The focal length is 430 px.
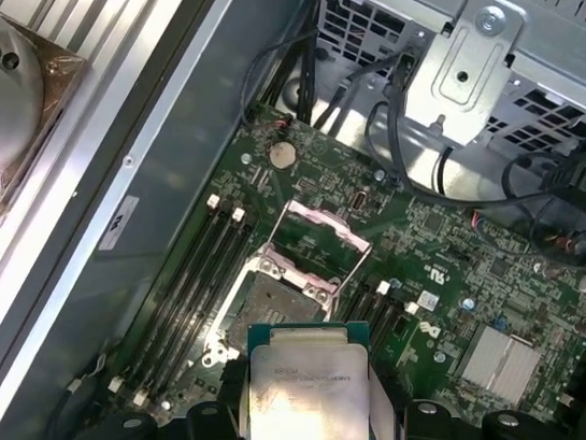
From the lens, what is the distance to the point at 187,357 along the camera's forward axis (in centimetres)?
31.4

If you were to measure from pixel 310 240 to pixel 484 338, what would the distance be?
142mm

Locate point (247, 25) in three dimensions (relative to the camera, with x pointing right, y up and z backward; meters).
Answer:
(-0.025, 0.106, -0.229)

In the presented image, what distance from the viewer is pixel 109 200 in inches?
6.72

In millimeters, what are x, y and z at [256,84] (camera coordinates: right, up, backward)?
(-27, 101, -315)

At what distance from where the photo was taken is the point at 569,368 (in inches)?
12.31

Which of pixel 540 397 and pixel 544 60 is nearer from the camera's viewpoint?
pixel 544 60

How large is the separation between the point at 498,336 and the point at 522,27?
20.5 centimetres

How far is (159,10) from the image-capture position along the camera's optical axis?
1.151 feet

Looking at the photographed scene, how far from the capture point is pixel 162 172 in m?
0.23

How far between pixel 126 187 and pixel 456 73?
0.19 meters

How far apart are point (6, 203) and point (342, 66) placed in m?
0.29

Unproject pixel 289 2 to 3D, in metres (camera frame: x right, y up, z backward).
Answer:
(-0.002, 0.151, -0.293)

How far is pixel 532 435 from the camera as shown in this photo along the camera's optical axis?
0.10 metres

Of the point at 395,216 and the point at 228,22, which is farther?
the point at 395,216

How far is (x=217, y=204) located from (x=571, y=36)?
242mm

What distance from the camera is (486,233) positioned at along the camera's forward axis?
0.32 m

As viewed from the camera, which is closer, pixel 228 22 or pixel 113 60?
pixel 228 22

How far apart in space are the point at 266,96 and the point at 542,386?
11.79 inches

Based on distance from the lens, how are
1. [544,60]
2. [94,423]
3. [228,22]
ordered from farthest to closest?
1. [94,423]
2. [544,60]
3. [228,22]

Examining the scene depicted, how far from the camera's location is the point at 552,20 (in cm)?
24.3

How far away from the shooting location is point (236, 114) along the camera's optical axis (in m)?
0.31

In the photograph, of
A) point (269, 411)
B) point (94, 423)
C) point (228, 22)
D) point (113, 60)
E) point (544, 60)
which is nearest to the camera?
point (269, 411)
